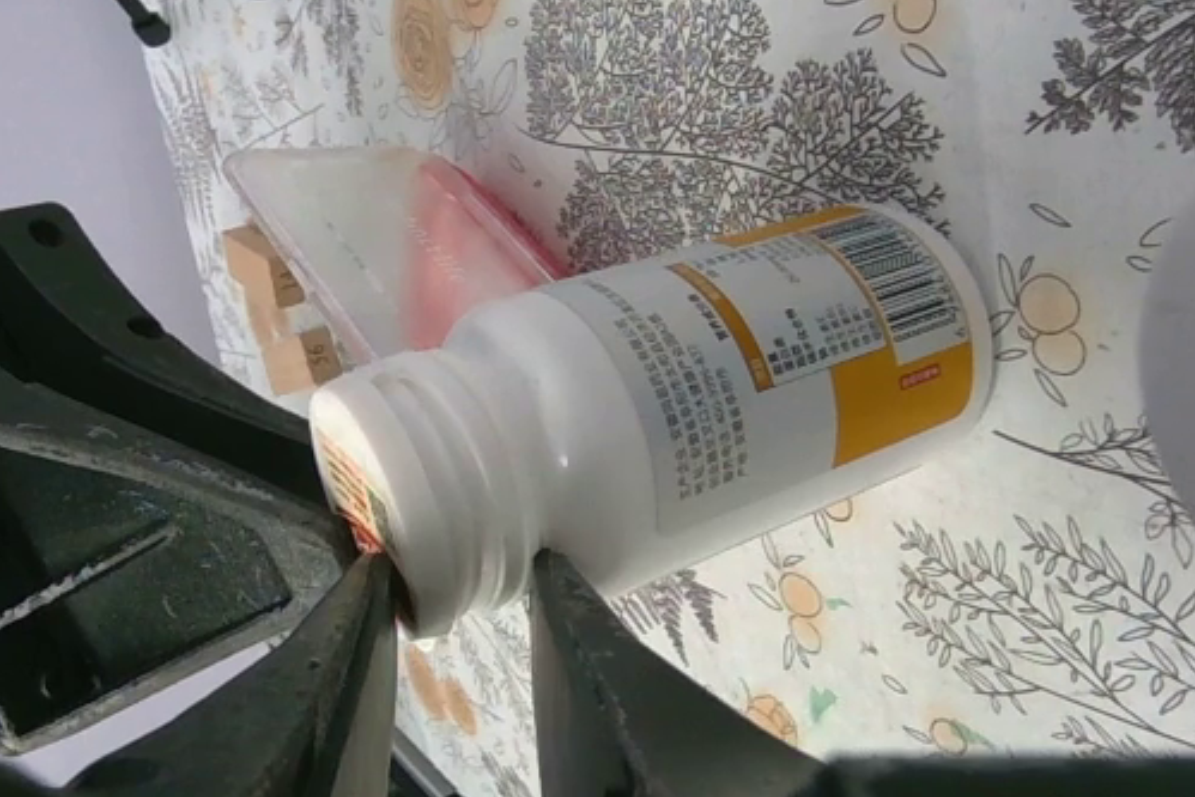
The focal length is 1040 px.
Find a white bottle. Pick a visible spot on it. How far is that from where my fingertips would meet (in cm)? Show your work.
Where the fingertips would meet: at (466, 572), depth ≈ 14.9 cm
White bottle: at (662, 403), depth ≈ 14.5 cm
Ahead = object depth - fingertip depth = 14.5 - 14.9 = -0.4 cm
Right of the fingertips ≈ 2.7 cm
Down from the fingertips ≈ -2.4 cm
Straight-line distance = √(ahead² + right² + down²) = √((-0.4)² + 2.7² + (-2.4)²) = 3.6 cm
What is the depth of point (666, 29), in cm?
22.0
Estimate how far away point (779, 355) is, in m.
0.153
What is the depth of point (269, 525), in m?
0.164
